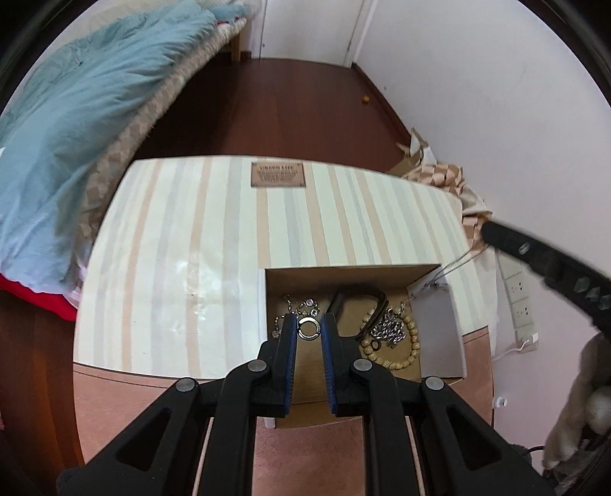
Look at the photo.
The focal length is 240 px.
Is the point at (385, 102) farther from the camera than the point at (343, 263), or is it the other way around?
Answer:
point at (385, 102)
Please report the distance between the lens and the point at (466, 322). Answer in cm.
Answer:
26.7
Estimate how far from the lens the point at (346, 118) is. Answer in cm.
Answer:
119.0
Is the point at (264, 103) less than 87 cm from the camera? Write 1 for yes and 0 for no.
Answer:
0
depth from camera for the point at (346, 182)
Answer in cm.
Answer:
32.7
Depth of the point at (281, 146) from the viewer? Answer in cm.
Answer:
98.0
